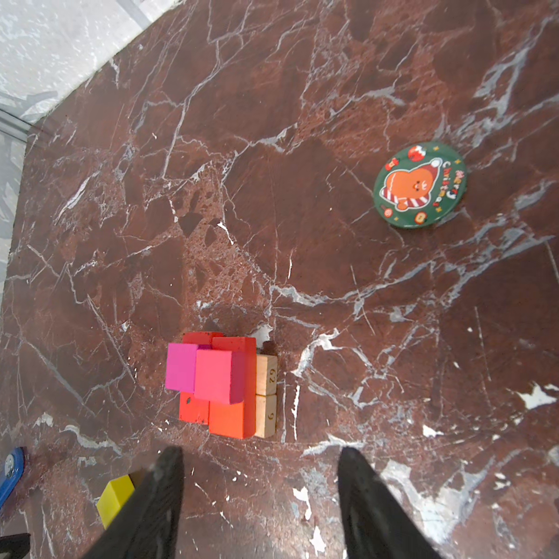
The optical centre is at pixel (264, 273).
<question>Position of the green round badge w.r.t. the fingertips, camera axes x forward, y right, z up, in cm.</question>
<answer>(8.8, 9.7, 10.5)</answer>
